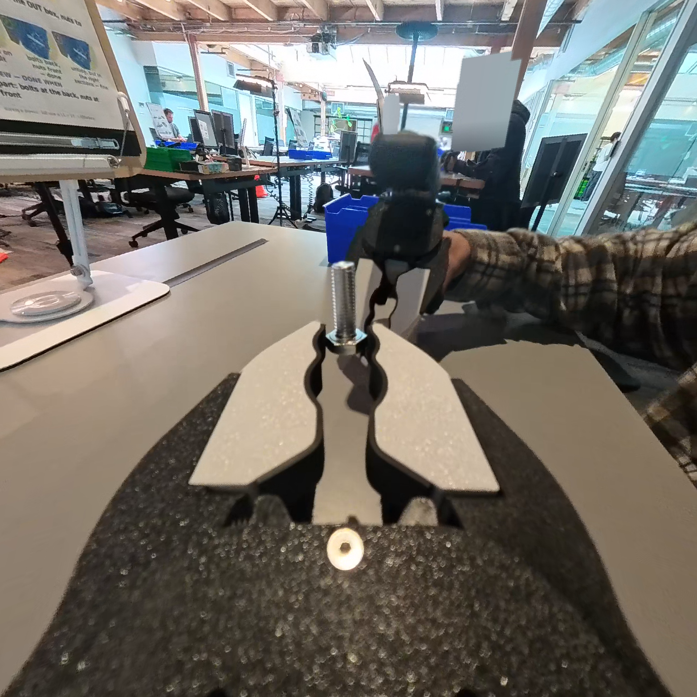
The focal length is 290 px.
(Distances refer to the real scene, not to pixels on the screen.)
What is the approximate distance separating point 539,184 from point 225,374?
182.4 cm

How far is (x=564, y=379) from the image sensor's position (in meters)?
0.31

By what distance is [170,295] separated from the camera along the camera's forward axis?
412mm

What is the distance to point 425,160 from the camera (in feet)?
0.62

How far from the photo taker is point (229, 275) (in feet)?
1.60

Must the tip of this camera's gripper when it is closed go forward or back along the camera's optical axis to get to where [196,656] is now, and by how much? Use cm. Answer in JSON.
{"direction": "back", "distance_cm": 10.5}

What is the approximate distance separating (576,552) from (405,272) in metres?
0.26

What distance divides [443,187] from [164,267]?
1.55 meters

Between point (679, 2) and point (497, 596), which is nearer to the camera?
point (497, 596)

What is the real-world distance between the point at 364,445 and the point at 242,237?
0.63 m

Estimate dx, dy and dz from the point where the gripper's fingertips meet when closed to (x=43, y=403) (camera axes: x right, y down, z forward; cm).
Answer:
(-24.6, 5.5, 9.3)

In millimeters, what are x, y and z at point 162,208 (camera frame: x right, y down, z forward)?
(-1396, -1050, 2194)

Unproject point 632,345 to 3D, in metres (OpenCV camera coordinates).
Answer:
(0.351, -0.004, 0.361)

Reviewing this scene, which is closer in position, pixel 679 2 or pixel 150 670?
pixel 150 670

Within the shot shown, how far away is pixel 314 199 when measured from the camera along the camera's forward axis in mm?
4829

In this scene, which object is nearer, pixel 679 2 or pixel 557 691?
pixel 557 691

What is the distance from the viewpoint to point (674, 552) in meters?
0.18

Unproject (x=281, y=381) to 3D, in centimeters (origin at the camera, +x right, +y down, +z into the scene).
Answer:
(-2.1, 1.0, 9.1)

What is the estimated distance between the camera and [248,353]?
314 millimetres

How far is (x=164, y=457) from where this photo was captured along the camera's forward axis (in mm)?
68

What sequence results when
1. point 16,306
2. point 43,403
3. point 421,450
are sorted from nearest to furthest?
point 421,450
point 43,403
point 16,306

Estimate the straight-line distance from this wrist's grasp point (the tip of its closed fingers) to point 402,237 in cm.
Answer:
15.7

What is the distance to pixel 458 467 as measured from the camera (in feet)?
0.22

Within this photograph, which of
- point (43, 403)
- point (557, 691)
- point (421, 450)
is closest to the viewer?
point (557, 691)

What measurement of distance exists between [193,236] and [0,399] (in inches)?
20.32

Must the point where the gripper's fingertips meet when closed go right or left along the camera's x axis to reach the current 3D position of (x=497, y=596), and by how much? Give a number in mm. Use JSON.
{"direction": "right", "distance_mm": 24}

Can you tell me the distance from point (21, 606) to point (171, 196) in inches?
124.87
